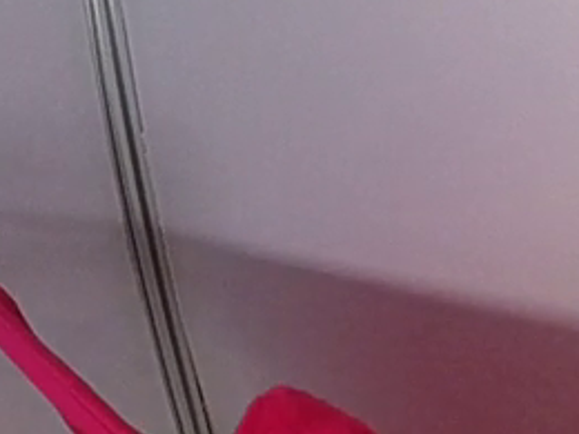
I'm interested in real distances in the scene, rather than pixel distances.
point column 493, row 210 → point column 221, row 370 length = 44.0 centimetres
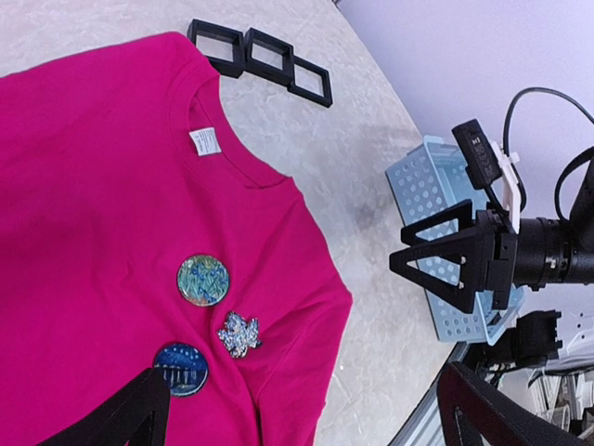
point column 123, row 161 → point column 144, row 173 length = 2.2 centimetres
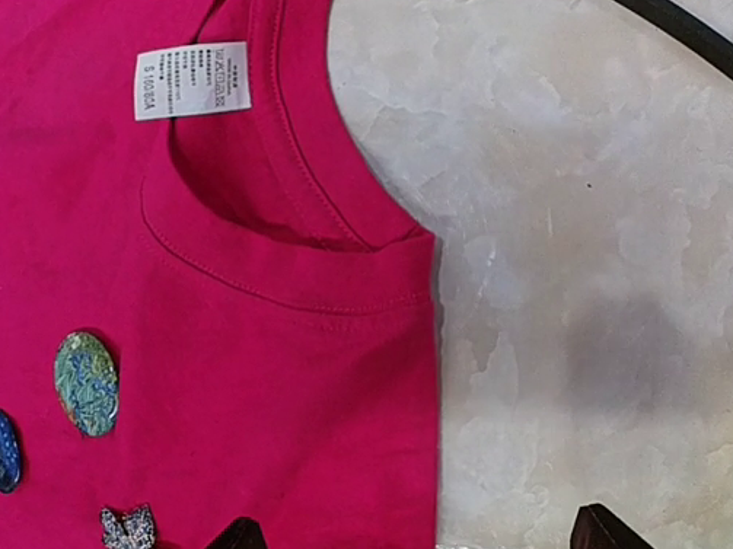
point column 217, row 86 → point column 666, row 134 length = 15.4 centimetres
